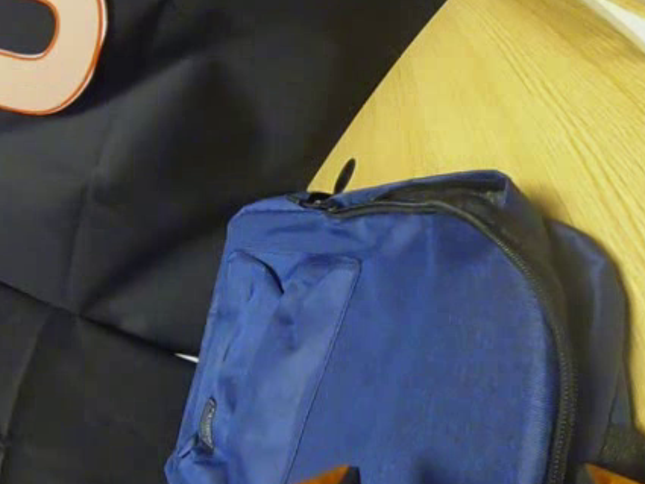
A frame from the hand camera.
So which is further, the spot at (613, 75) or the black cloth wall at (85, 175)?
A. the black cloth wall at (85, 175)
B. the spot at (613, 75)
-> A
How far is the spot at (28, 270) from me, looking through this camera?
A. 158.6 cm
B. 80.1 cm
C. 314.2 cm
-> B
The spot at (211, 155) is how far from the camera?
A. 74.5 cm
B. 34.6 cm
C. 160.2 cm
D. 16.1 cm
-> A
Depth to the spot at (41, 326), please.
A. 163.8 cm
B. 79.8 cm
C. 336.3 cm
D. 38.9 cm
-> B
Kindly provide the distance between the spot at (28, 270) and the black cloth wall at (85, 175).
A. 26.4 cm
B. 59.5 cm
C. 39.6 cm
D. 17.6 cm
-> A
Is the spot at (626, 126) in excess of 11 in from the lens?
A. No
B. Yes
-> A
